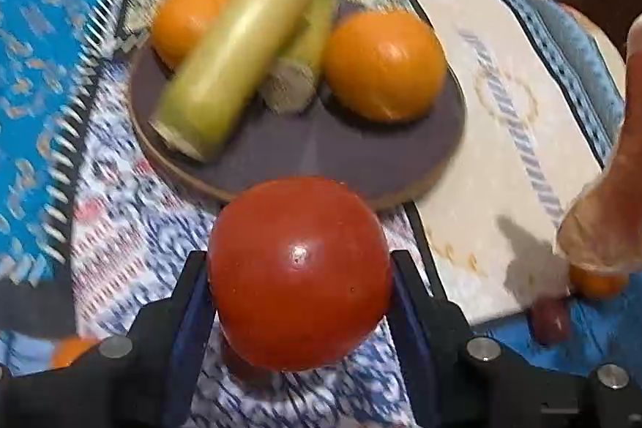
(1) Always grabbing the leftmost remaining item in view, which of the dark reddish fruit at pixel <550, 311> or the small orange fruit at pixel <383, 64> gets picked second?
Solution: the dark reddish fruit
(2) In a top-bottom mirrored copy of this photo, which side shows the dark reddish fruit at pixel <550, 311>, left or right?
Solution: right
